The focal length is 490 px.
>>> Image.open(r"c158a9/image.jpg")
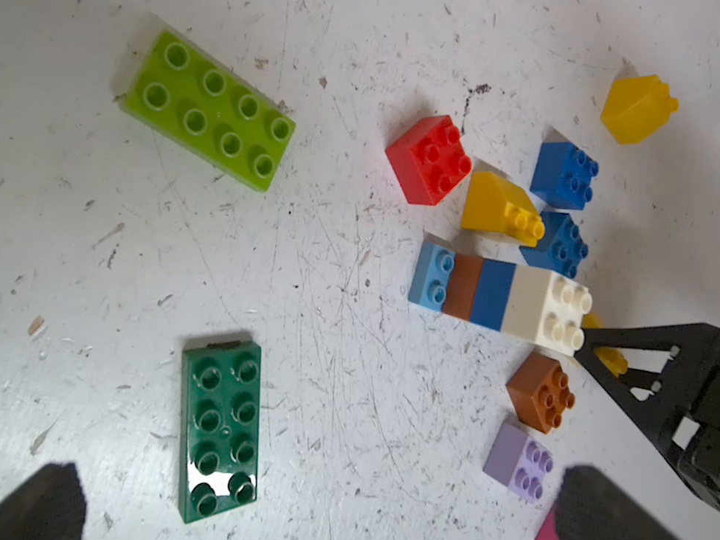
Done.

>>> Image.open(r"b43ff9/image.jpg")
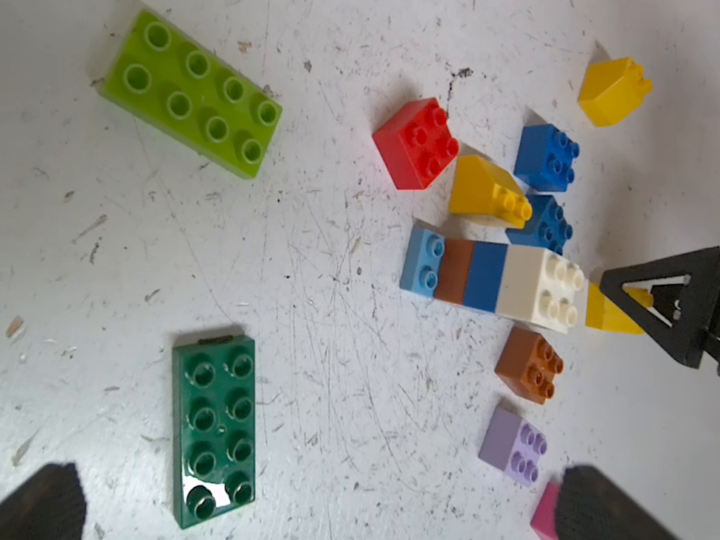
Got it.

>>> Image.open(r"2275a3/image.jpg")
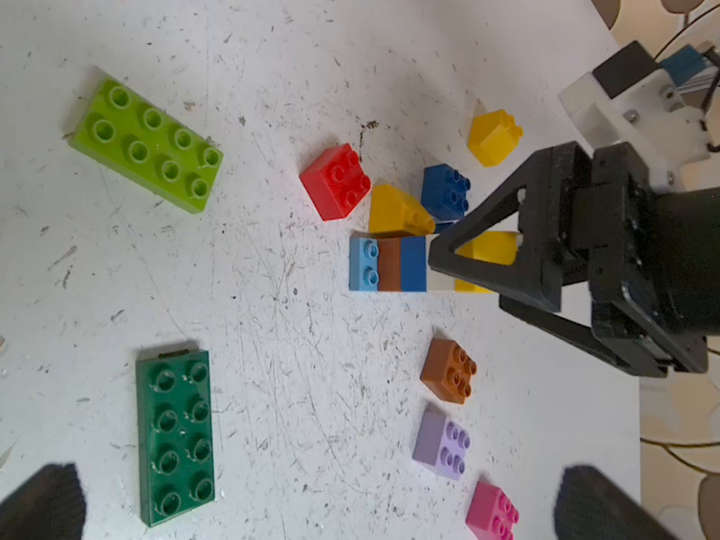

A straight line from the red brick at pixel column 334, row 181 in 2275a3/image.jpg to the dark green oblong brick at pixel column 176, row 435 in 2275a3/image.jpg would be 5.8 inches long.
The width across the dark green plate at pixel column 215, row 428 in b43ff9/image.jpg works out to 1.3 inches.
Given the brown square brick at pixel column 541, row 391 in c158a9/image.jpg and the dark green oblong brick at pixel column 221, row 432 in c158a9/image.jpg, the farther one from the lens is the brown square brick.
